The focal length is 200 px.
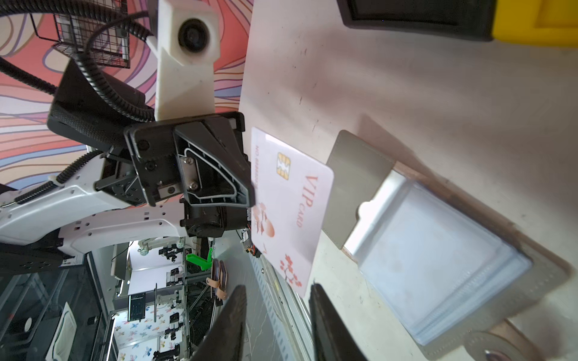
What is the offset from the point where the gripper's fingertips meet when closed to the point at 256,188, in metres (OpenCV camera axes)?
(-0.013, -0.046, 0.030)

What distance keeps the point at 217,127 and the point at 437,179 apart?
0.558ft

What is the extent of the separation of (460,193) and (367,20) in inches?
5.59

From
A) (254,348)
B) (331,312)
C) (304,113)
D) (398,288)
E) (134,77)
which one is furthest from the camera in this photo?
(134,77)

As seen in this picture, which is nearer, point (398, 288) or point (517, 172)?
point (517, 172)

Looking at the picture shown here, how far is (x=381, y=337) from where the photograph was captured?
0.615 ft

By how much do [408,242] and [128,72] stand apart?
0.683m

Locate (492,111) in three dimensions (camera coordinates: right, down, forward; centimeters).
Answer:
(13.0, -3.9, 12.3)

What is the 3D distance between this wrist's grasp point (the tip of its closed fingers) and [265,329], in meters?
0.394

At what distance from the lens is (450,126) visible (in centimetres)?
14.1

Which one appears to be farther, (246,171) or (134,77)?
(134,77)

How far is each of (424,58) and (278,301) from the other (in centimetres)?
38.0

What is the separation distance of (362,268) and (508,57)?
172mm

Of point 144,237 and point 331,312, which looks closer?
point 331,312

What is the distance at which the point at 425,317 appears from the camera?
0.478ft

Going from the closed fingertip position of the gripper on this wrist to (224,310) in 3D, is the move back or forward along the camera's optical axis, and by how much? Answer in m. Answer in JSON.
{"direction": "back", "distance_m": 0.018}

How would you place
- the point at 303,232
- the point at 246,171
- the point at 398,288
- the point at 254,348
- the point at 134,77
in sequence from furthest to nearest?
the point at 134,77 → the point at 254,348 → the point at 398,288 → the point at 246,171 → the point at 303,232

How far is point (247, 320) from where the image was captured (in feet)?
1.689

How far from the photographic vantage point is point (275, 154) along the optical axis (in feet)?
0.332

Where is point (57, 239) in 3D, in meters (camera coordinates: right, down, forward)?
(-0.350, 0.087, 0.318)

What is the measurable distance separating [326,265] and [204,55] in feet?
0.801

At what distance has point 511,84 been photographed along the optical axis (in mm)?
115

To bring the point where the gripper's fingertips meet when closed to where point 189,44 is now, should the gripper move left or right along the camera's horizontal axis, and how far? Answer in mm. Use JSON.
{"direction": "left", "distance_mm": 59}

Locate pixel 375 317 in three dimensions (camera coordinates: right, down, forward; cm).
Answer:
(9.3, 12.4, 19.3)

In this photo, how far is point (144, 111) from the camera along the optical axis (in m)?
0.174

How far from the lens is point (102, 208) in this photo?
0.271m

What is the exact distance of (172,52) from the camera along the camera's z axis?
129 mm
